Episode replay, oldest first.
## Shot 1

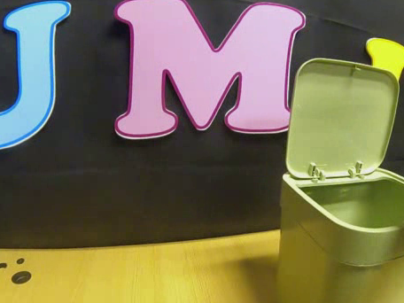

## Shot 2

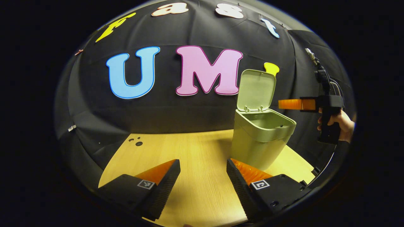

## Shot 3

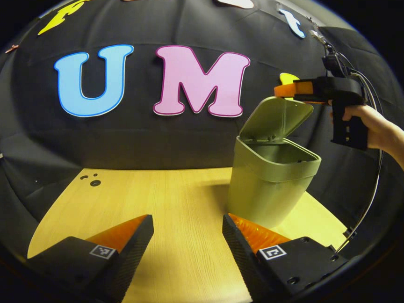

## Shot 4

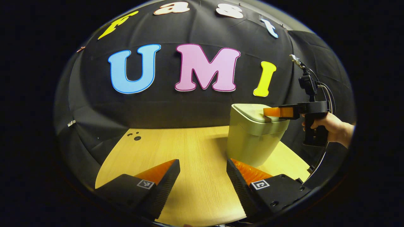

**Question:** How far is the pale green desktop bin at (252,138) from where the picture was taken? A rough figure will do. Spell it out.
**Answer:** twenty-nine centimetres

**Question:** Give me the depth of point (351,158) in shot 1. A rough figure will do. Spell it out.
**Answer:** forty-one centimetres

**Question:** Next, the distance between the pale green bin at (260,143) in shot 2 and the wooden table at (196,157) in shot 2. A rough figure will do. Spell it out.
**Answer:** thirty-three centimetres

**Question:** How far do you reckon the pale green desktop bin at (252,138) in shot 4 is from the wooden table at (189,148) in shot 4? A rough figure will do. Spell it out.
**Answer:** thirty-four centimetres

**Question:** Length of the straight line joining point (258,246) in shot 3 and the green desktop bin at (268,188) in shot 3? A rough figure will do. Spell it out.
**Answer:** twenty-five centimetres

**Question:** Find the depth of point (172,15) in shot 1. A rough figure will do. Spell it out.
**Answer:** forty-five centimetres

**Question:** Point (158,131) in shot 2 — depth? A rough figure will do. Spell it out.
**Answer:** sixty-two centimetres

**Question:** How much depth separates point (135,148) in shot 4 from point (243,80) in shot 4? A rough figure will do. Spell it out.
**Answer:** nine centimetres

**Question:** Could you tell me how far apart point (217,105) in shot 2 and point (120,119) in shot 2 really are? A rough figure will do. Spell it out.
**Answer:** sixty-two centimetres

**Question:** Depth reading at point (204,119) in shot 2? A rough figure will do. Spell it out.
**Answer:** sixty-two centimetres

